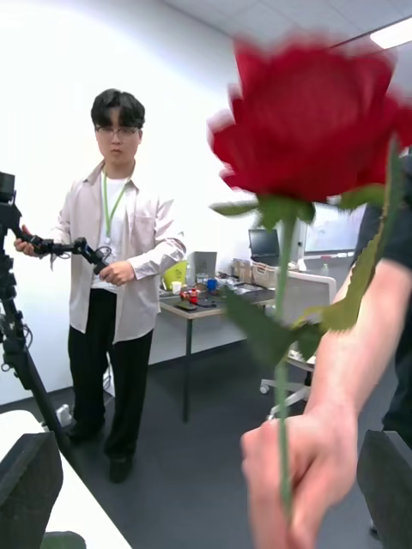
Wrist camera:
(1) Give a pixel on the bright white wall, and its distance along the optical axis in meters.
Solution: column 51, row 69, 2.1 m
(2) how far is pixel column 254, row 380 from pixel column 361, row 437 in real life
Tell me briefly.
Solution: The distance separating pixel column 361, row 437 and pixel column 254, row 380 is roughly 0.9 m.
